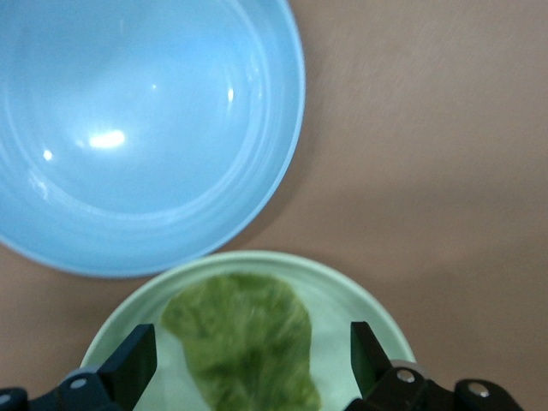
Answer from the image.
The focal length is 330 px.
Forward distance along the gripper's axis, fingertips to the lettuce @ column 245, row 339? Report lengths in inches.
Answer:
approximately 1.0 in
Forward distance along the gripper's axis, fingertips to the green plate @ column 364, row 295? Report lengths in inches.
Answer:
approximately 0.5 in
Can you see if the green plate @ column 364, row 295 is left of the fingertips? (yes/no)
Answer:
no
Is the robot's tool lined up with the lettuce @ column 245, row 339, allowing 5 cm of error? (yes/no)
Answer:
yes
